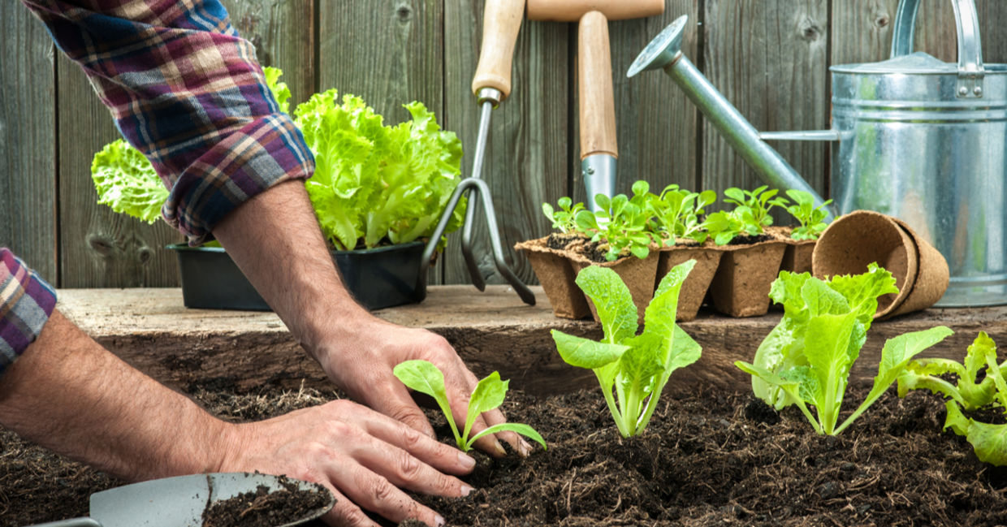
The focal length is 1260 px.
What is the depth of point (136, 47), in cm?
91.6
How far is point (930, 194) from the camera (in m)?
1.141
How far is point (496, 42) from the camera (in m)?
1.234
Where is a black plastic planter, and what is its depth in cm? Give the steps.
Location: (355, 267)
Edges: (181, 279), (417, 275)
Apparent size = √((417 − 181)² + (279 − 275)²) = 236 px
Physical size ≈ 22.0 cm
Distance from the camera = focal length × physical size / apparent size = 1260 × 22.0 / 236 = 117.5 cm
